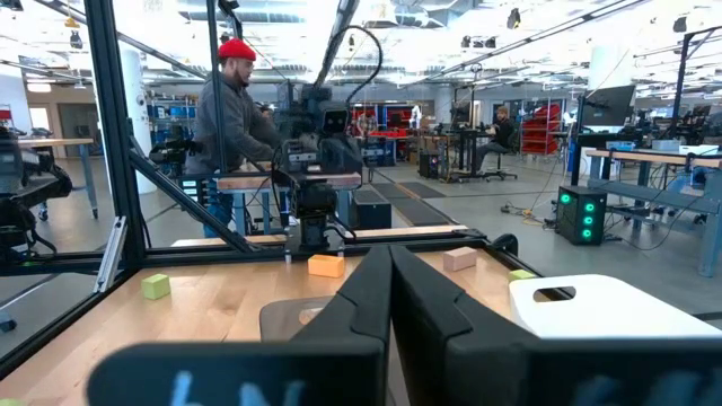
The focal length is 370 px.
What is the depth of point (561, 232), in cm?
358.1
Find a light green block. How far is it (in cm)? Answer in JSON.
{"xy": [156, 283], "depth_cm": 60.3}
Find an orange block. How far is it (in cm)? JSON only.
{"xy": [327, 265], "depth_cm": 68.0}
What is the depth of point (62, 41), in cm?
458.9
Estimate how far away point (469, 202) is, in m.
4.356
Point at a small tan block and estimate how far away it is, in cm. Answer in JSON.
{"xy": [459, 258], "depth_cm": 69.0}
